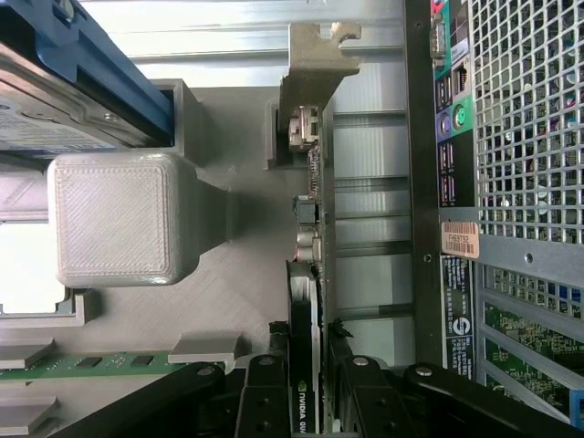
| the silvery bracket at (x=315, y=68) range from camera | 94 mm |
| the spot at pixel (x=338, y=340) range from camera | 131 mm |
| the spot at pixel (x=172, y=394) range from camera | 82 mm |
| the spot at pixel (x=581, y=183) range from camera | 109 mm |
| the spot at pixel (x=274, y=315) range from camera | 217 mm |
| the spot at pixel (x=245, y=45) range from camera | 217 mm |
